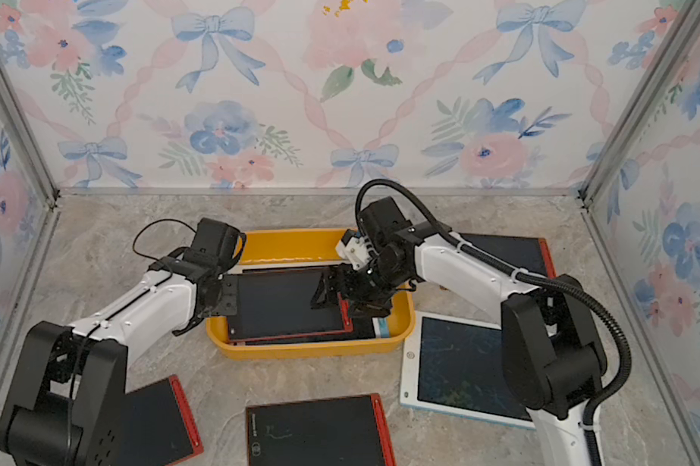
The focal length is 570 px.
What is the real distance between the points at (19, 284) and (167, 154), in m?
0.396
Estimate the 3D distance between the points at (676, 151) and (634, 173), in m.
0.105
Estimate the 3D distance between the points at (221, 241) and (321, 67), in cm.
44.3
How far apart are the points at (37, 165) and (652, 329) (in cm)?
126.2
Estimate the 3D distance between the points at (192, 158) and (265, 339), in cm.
44.4
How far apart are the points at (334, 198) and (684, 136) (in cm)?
64.2
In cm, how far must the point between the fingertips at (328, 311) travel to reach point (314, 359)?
8.8
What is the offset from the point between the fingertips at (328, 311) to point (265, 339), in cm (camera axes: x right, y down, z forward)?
-11.2, 4.8, -2.0
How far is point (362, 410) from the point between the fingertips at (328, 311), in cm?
17.8
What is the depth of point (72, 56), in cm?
101.4
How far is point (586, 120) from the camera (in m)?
1.122
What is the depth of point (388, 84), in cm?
106.9
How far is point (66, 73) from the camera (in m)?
1.044
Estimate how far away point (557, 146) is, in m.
1.175
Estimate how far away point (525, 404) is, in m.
0.611
